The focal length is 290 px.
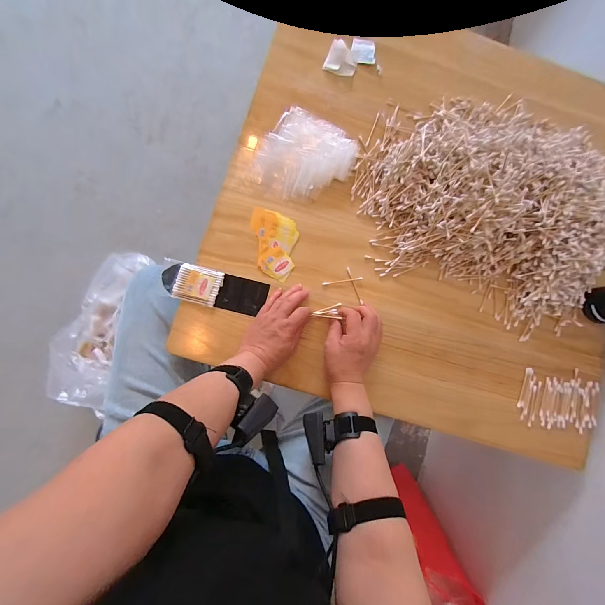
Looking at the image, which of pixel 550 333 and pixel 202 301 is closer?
pixel 202 301

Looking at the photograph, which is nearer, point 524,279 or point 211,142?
point 524,279

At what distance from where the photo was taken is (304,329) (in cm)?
50.0

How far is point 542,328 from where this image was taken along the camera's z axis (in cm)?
54.9

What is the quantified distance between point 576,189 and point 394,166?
0.296 meters

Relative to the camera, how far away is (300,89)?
0.541m

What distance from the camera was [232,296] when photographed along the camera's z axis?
0.496m

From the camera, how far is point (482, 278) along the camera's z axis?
52.1cm

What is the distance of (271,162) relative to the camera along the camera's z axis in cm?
50.8

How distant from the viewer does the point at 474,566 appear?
2.427 feet

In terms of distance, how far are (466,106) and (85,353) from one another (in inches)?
45.34

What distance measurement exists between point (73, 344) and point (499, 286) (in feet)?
3.402

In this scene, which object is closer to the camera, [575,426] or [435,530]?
[575,426]

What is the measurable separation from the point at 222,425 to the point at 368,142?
1.755 feet

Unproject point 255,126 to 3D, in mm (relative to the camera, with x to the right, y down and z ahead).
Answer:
(-85, -321, 527)

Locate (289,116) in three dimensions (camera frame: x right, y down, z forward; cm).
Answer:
(-2.5, -34.5, 53.5)

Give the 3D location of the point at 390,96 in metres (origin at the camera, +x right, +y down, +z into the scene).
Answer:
(0.166, -0.391, 0.545)

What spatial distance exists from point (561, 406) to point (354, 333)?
42.4 cm

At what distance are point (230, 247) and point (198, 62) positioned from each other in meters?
0.940

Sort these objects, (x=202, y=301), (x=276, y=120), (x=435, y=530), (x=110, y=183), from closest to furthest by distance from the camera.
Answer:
(x=202, y=301), (x=276, y=120), (x=435, y=530), (x=110, y=183)

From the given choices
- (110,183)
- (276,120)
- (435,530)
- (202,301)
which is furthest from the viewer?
(110,183)

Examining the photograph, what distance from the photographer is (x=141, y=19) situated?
1033mm

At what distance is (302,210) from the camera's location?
51.9cm
